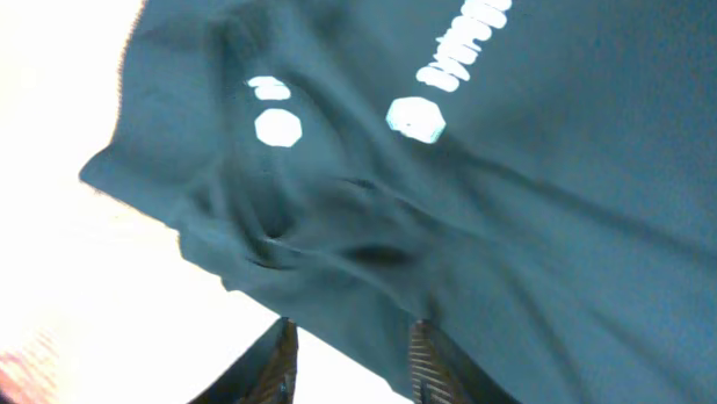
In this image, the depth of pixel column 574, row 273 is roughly 19.5 cm.
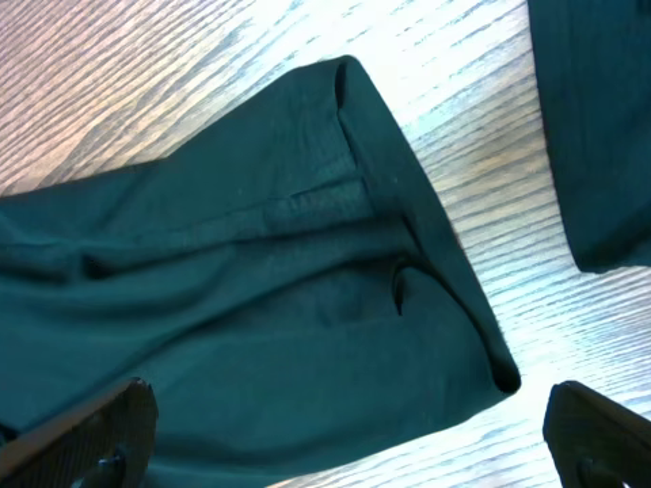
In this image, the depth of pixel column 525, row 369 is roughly 25.9 cm.
